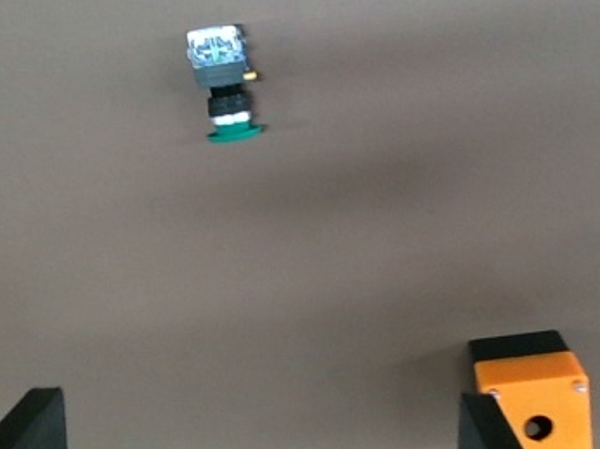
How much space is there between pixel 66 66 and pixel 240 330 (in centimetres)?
24.0

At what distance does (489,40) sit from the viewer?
44.8 cm

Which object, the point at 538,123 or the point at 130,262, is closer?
the point at 538,123

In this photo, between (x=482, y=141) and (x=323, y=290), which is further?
(x=323, y=290)

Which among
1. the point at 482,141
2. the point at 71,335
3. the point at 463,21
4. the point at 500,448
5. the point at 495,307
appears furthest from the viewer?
the point at 71,335

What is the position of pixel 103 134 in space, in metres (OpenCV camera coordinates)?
(-0.144, -0.067, 0.492)

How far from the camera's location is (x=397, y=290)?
52.1 cm

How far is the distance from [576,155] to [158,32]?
30.9cm

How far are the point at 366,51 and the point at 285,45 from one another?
0.06m

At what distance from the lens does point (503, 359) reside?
1.656 ft

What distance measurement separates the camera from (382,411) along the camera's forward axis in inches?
22.11

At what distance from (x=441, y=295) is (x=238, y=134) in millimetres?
200

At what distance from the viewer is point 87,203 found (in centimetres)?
51.3

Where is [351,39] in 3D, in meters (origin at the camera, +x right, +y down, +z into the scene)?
(0.035, -0.128, 0.454)

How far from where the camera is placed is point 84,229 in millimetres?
521

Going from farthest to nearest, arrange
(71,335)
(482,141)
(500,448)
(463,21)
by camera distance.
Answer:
(71,335), (482,141), (463,21), (500,448)

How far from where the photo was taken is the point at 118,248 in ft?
1.72

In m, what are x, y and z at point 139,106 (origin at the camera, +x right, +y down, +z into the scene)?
(-0.116, -0.086, 0.482)

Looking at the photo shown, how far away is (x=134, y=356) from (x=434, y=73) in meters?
0.33

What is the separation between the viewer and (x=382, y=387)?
55.3 centimetres

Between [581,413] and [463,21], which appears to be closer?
[463,21]

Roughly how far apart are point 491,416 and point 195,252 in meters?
0.40

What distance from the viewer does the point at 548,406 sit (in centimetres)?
47.7
